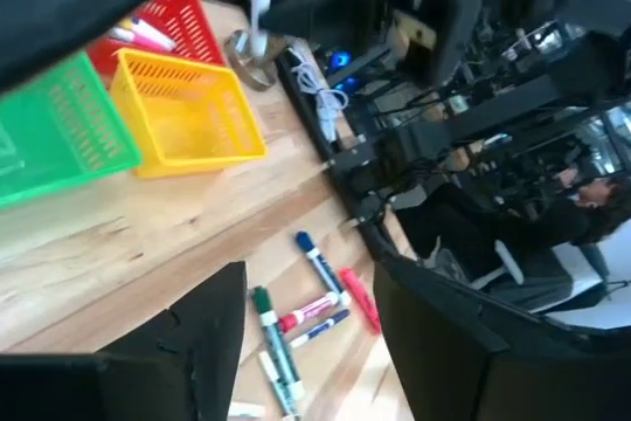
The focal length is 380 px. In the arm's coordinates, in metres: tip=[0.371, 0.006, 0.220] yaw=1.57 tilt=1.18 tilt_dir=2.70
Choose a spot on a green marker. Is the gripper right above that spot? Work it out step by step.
Green marker: pixel (281, 356)
Where the gripper would land: (34, 396)
Offset right in the picture ≈ 0.211 m
Offset up in the picture ≈ 0.068 m
Picture right, in the arm's axes = (cos(yaw), sin(yaw)) = (cos(1.57), sin(1.57)) = (0.001, 1.000)
Picture up, in the arm's axes = (-sin(yaw), cos(yaw)) = (-1.000, 0.001)
Move = offset right × picture right + offset up × picture up = 0.211 × (0.001, 1.000) + 0.068 × (-1.000, 0.001) = (-0.068, 0.211) m
Goal = tip + move = (0.371, 0.006) + (-0.068, 0.211) = (0.303, 0.217) m
Length of the move = √((-0.068)² + 0.211²) = 0.222 m
Lined up (within 0.02 m)? 0.222 ≥ 0.02, so no
